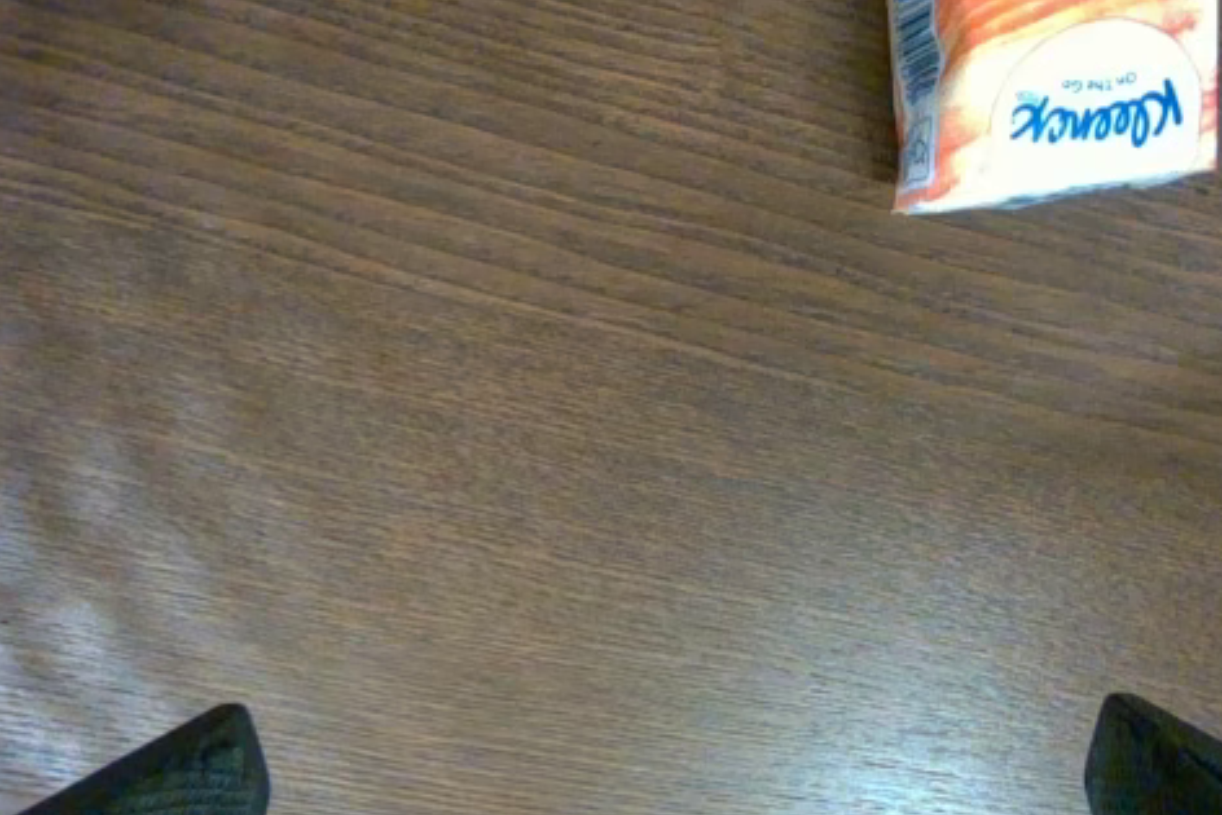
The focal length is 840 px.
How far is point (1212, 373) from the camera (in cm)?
18.7
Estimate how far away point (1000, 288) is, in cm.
18.2
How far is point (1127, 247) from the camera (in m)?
0.18
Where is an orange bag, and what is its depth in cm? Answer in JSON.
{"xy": [1052, 71], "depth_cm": 14.0}
